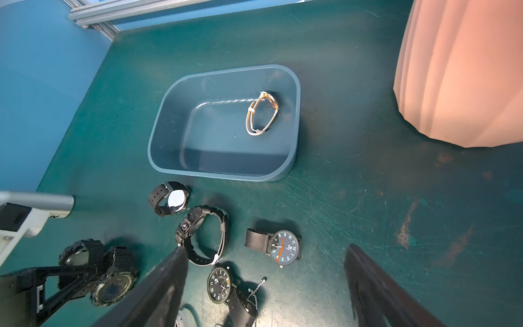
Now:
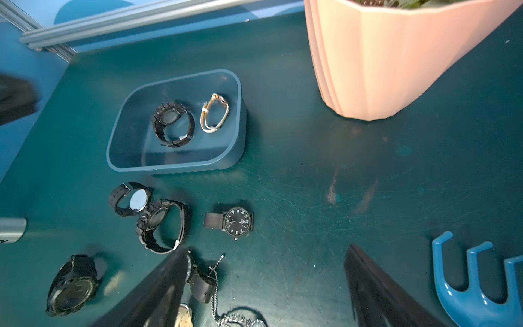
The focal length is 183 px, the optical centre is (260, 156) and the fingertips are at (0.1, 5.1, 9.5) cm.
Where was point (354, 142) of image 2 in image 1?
[440, 172]
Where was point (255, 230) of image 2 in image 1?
[302, 258]
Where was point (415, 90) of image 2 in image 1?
out of view
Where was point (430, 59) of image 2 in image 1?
out of view
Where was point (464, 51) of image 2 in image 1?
out of view
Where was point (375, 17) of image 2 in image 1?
out of view
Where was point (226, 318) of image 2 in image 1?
out of view
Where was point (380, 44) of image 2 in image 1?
out of view
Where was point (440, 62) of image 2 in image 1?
out of view
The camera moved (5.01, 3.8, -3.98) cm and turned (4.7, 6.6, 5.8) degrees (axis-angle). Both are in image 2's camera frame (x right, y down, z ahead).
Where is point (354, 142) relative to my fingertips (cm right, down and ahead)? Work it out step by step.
Match in image 1: (440, 172)
Lens distortion: small
With the camera's turn undone = (440, 172) rotated by (-4.7, -6.6, -5.8) degrees = (405, 169)
Disparity in x = 405 - 354 = 51 px
Pixels from centre = 405 - 260 = 145 px
Depth = (focal length * move right - pixels from centre * move ahead) / disparity = (183 * 5.01 - 145 * (-3.98)) / 51 = (916.83 - (-577.1)) / 51 = 1493.93 / 51 = 29.3 cm
Right of the camera ≈ 15.0 cm
Down from the camera ≈ -2.1 cm
From the fingertips = (right, down, depth) - fingertips = (15.0, -2.1, 29.3) - (0.1, 5.1, 9.5) = (14.9, -7.2, 19.8) cm
Would the fingertips close on that exact spot? no
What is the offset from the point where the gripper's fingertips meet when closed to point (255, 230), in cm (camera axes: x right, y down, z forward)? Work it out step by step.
Match in image 1: (302, 258)
Lens distortion: small
With the camera's turn undone = (302, 258) rotated by (-4.7, -6.6, -5.8) degrees = (293, 272)
Disparity in y = 272 - 230 = 42 px
Pixels from centre = 272 - 156 = 116 px
Depth = (focal length * move down - pixels from centre * move ahead) / disparity = (183 * 3.8 - 116 * (-3.98)) / 42 = (695.4 - (-461.68)) / 42 = 1157.08 / 42 = 27.5 cm
Right of the camera ≈ -0.8 cm
Down from the camera ≈ 10.3 cm
From the fingertips = (right, down, depth) - fingertips = (-0.8, 10.3, 27.5) - (0.1, 5.1, 9.5) = (-0.9, 5.2, 18.0) cm
Would the fingertips close on that exact spot? no
